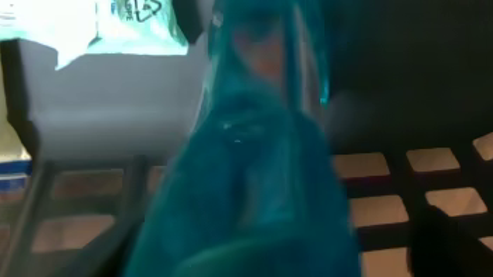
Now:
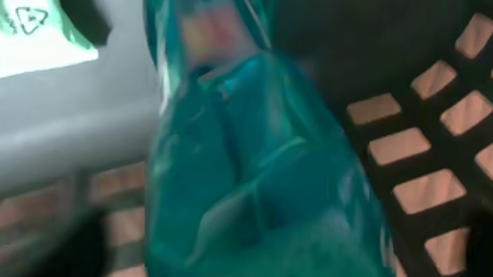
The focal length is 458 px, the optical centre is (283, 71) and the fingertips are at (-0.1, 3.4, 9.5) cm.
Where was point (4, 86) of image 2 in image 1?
[100, 63]
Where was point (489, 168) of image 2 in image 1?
out of view
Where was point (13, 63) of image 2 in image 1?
[115, 44]
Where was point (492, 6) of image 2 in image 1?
out of view
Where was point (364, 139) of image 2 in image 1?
[421, 188]
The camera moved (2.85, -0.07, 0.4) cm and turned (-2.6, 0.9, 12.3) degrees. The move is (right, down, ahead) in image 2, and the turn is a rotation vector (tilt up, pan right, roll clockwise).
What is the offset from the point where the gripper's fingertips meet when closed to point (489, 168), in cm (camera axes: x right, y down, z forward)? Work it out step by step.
In image 1: out of view, so can't triangulate
Depth ≈ 16.1 cm
Right of the camera = (x - centre x) · depth / focal length = (489 - 283) · 16.1 / 458 = 7.2 cm
Down from the camera = (y - centre y) · depth / focal length = (168 - 71) · 16.1 / 458 = 3.4 cm
Offset = (right, down, depth) - fingertips = (7.2, 3.4, 16.1) - (-0.1, 3.4, 9.5) = (7.3, 0.0, 6.6) cm
Between the fingers? no
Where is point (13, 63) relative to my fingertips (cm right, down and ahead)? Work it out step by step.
In image 1: (115, 44)
Lens distortion: small
Corrected for the turn = (115, 44) rotated by (2.6, -0.9, -12.3) degrees = (102, 61)
Shift in x = 102 - 13 = 89 px
Pixels from centre = 102 - 283 = -181 px
Depth = (focal length · move right - pixels from centre · move ahead) / shift = (458 · 2.85 - (-181) · 0.4) / 89 = (1305.3 - (-72.4)) / 89 = 1377.7 / 89 = 15.5 cm
Right of the camera = (x - centre x) · depth / focal length = (13 - 283) · 15.5 / 458 = -9.1 cm
Down from the camera = (y - centre y) · depth / focal length = (63 - 71) · 15.5 / 458 = -0.3 cm
Offset = (right, down, depth) - fingertips = (-9.1, -0.3, 15.5) - (-0.1, 3.4, 9.5) = (-9.0, -3.7, 6.0) cm
Between the fingers? no
